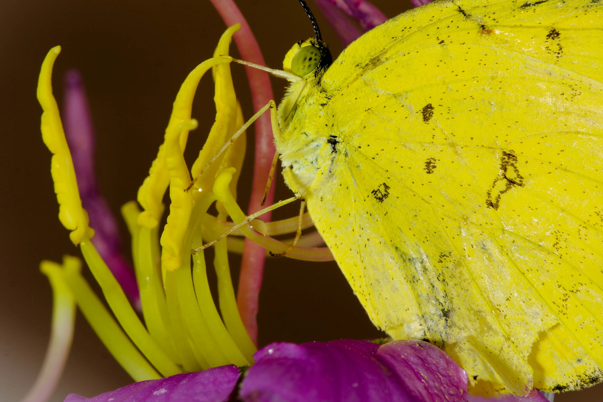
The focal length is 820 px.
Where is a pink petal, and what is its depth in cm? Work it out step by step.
Pixel: (90, 186)
Edges: (65, 74), (135, 307)
Apparent size = sqrt((135 - 65)^2 + (307 - 74)^2) = 243 px
True size ≈ 1.1 cm
Depth = focal length * true size / apparent size = 820 * 1.1 / 243 = 3.7 cm
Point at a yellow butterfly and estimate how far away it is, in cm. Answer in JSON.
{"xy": [528, 171], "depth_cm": 3.1}
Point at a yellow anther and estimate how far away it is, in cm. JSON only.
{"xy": [61, 156], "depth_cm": 3.1}
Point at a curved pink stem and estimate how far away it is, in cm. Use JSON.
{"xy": [257, 92], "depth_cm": 3.7}
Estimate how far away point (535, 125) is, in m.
0.031
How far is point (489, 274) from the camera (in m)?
0.031
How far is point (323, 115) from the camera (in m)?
0.032
